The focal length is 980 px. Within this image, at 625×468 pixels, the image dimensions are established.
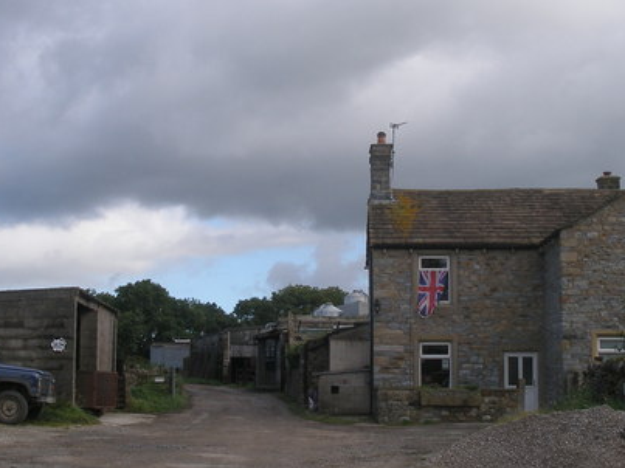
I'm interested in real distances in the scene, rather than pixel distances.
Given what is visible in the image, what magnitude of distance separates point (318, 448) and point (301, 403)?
60.0ft

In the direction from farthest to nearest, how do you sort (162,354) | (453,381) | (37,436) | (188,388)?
(188,388)
(162,354)
(453,381)
(37,436)

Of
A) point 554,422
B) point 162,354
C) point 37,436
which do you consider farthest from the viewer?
point 162,354

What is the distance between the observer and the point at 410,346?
30994 millimetres

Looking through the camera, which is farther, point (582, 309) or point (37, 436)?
point (582, 309)

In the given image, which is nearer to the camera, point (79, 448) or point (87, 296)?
point (79, 448)

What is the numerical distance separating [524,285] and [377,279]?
15.5 feet

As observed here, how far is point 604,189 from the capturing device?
3421 cm

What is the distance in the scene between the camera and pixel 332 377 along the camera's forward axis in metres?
31.5

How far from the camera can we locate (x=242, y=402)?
132ft

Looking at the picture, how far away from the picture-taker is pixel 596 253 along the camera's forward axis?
2865 cm

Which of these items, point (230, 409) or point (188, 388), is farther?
point (188, 388)

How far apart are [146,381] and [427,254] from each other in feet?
48.1

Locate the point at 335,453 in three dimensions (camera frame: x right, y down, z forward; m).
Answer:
(0.45, 4.24, 18.84)

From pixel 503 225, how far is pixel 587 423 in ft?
54.5

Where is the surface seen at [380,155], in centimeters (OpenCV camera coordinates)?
(233, -267, 3337)

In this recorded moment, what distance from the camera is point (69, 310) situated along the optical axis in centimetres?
2453

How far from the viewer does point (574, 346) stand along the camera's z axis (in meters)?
28.3

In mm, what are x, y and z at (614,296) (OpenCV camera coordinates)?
(8908, 1850, 28473)

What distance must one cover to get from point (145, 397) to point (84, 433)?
13219 mm

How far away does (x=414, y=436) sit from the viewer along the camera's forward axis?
75.6 feet

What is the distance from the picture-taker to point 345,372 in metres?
31.4

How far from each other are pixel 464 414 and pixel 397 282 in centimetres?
528
